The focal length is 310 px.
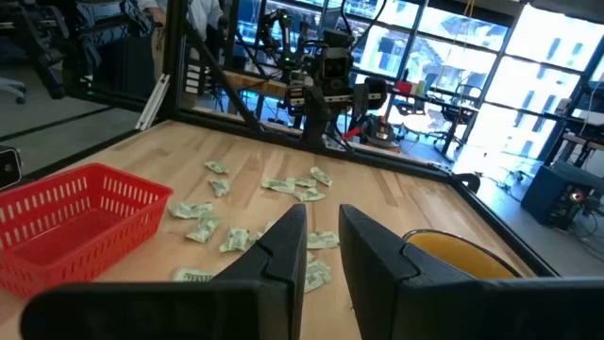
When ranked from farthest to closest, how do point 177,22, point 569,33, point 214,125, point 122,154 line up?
point 569,33 > point 214,125 > point 177,22 > point 122,154

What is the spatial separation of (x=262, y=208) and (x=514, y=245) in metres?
0.427

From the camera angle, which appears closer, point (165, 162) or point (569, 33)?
point (165, 162)

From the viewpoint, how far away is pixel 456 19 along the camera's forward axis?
3735mm

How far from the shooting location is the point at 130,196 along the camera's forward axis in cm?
35.7

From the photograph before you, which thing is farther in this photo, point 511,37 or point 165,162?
point 511,37

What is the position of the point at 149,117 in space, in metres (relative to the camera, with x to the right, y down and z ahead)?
(-0.324, -0.109, 0.663)

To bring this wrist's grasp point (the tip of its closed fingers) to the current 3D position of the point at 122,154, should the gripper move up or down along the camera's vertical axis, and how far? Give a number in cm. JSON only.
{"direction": "up", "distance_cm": 4.2}

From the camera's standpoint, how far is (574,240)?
2.535m

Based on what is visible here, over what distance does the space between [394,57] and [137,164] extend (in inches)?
156.56

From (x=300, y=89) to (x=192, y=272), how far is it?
0.385 metres

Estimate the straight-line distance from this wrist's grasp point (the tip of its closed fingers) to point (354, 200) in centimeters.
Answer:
45.9

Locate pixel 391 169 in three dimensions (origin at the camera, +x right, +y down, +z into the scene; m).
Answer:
(0.226, 0.003, 0.763)

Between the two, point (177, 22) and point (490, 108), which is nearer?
point (177, 22)

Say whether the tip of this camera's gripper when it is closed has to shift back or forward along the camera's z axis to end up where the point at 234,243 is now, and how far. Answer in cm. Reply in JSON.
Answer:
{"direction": "forward", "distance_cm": 25.7}

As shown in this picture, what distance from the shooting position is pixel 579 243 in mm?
2518

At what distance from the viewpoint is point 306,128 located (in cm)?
74.8

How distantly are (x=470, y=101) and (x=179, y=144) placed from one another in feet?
13.542

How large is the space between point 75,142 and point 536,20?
16.366ft

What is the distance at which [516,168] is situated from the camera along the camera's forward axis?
3.601m

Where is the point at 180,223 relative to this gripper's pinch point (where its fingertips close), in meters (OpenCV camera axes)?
(-0.160, 0.051, 0.277)

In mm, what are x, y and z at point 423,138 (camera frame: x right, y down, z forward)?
(1600, -388, 3994)

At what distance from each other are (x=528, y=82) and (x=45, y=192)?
4.737 metres

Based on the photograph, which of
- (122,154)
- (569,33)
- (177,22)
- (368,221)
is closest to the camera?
(368,221)

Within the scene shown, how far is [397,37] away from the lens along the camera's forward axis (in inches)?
151.75

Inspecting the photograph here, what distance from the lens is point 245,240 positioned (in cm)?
37.8

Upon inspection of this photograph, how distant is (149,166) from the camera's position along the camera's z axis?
505 mm
